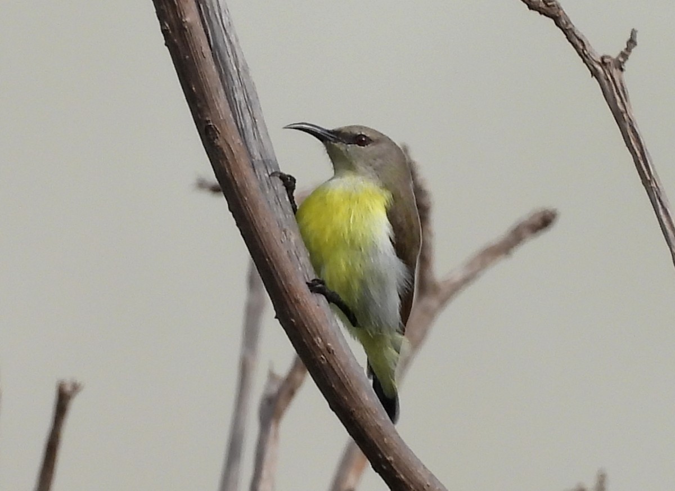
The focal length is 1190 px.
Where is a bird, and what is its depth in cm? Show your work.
Position in the image: (365, 244)
Opposite edges: (349, 127), (394, 422)
Size in the image = sqrt((394 - 349)**2 + (422 - 127)**2) = 298 px
Physical size ~ 8.0 cm
Distance = focal length * physical size / size in the image = 1190 * 8.0 / 298 = 31.9 cm
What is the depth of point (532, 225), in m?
0.335
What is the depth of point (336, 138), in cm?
33.7
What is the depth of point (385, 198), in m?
0.323
